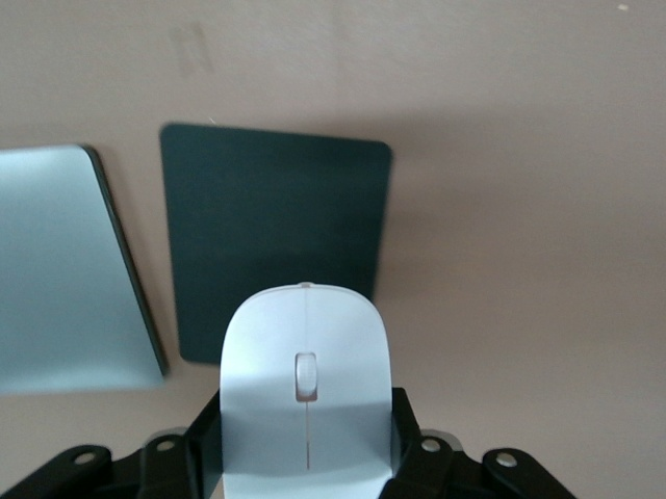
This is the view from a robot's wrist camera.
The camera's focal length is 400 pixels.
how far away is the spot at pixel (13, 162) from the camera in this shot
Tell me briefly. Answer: Close to 28.3 centimetres.
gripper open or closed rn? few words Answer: Closed around the mouse
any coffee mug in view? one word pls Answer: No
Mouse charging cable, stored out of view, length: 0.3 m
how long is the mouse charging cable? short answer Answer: 0.3 m
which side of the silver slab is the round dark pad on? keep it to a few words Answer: Right side, but it's rectangular, not round
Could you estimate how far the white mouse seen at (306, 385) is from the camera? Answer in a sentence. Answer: That's 14.0 centimetres.
